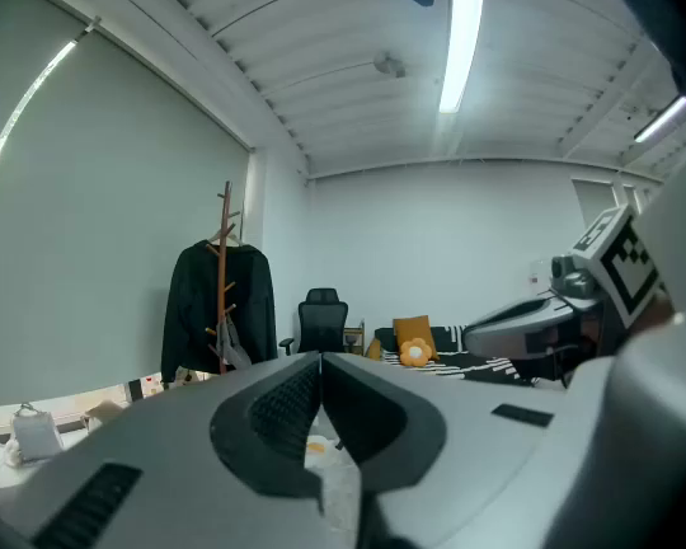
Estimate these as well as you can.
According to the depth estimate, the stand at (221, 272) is 0.859 meters from the camera.
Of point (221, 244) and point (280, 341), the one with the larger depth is point (280, 341).
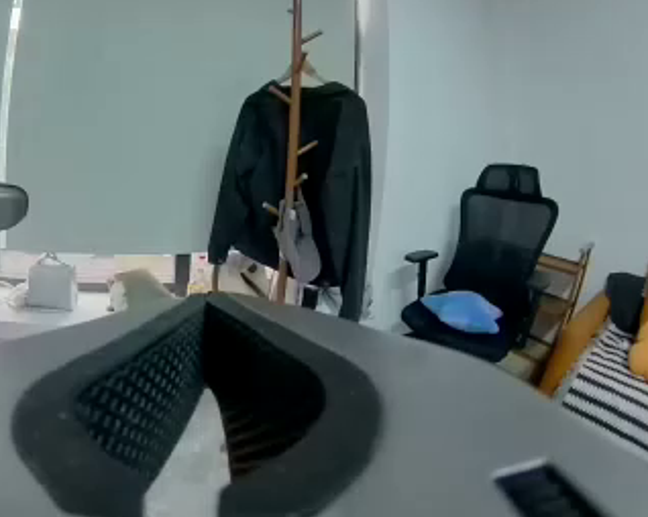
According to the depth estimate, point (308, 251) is 1.098 meters from the camera.
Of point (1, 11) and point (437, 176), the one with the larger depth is point (437, 176).
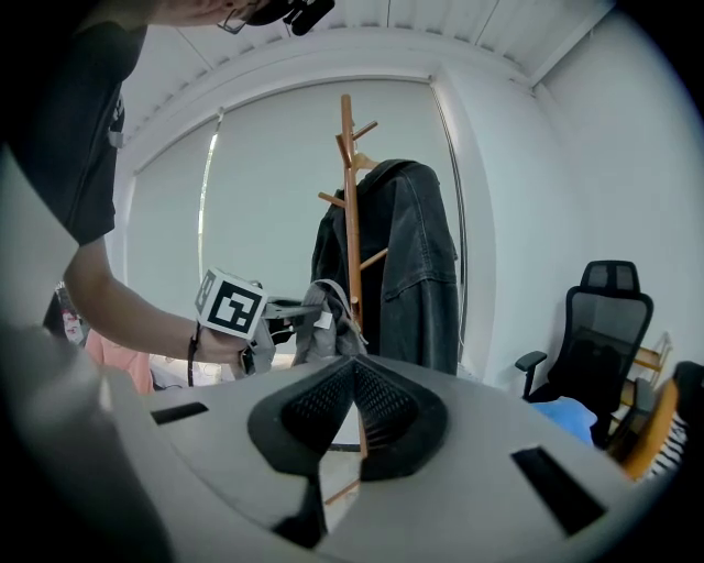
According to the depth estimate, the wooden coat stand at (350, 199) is 0.419 meters from the camera.
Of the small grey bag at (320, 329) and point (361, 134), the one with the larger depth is point (361, 134).
